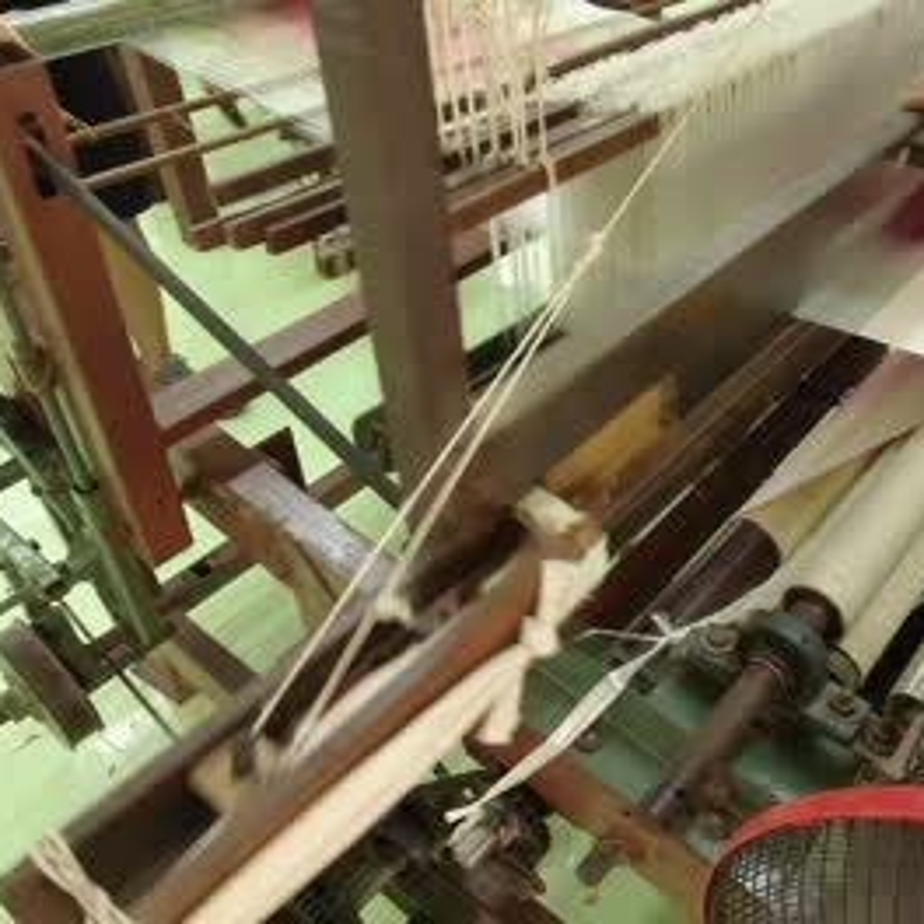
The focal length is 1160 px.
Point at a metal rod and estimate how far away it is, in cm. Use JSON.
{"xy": [215, 323], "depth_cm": 123.1}
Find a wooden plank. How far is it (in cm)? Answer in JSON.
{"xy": [71, 299], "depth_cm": 130.3}
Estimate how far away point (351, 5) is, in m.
0.785
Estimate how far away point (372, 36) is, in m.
0.791
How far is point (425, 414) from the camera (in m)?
0.983
